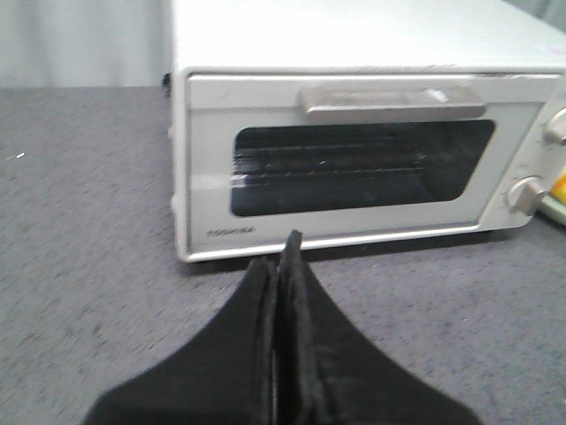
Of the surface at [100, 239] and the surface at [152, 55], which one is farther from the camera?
Looks like the surface at [152, 55].
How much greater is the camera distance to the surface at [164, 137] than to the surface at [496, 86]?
About 24.5 centimeters further away.
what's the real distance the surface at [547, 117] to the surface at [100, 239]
Straight line: 41.5 centimeters.
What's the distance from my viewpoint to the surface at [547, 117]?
36.3 centimeters from the camera.
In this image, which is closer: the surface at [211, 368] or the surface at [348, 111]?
That's the surface at [211, 368].
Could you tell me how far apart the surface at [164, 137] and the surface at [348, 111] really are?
35.0 centimeters or so.
